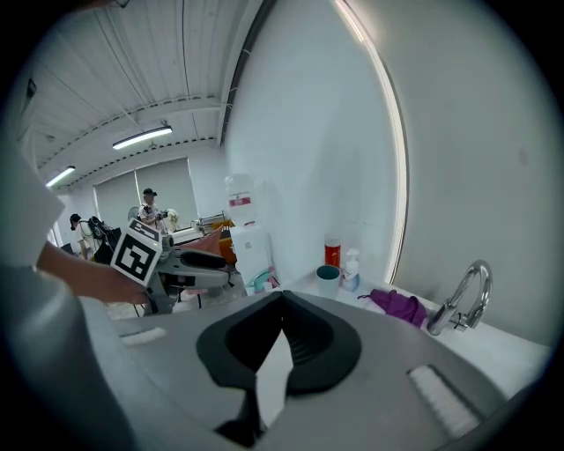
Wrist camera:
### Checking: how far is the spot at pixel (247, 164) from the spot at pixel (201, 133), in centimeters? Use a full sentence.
The distance of the spot at pixel (247, 164) from the spot at pixel (201, 133) is about 260.4 centimeters.

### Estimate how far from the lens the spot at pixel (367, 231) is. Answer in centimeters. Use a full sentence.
Measured from the camera, the spot at pixel (367, 231) is 42.0 centimeters away.

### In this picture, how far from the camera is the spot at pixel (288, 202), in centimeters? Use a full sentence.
Relative to the camera, the spot at pixel (288, 202) sits at a depth of 86.1 centimeters.

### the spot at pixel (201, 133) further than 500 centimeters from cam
no

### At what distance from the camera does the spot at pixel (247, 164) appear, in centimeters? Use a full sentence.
The z-distance from the camera to the spot at pixel (247, 164) is 153.6 centimeters.

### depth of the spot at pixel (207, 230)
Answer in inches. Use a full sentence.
The z-distance from the camera to the spot at pixel (207, 230) is 139.7 inches.

